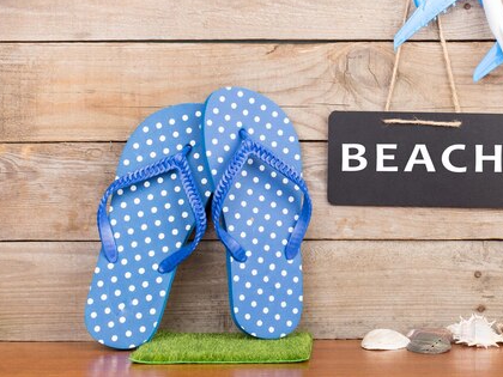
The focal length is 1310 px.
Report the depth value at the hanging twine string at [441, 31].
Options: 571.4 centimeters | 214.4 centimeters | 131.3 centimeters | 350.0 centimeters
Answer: 131.3 centimeters
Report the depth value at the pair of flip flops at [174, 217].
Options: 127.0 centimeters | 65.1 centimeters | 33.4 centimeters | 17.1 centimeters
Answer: 127.0 centimeters
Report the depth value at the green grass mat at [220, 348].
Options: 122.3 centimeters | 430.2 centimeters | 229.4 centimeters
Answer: 122.3 centimeters
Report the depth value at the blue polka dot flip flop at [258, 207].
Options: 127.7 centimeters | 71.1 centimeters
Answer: 127.7 centimeters
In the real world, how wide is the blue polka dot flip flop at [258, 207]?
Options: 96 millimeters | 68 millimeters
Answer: 96 millimeters
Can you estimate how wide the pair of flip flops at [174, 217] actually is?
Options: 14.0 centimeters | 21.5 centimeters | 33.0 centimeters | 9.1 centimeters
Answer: 21.5 centimeters
